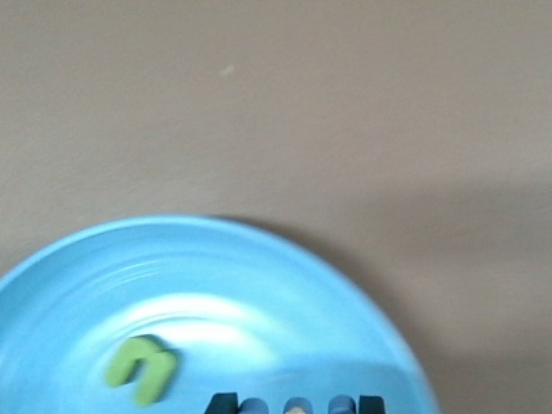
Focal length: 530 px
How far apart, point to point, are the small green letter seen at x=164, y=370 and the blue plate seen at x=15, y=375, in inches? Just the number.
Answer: 2.4
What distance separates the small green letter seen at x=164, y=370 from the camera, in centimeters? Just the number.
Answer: 20.9
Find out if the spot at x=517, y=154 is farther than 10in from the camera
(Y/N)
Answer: N
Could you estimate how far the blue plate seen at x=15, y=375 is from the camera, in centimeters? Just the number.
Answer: 21.7
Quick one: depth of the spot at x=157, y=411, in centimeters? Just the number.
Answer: 21.3
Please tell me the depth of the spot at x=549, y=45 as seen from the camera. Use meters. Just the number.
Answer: 0.198
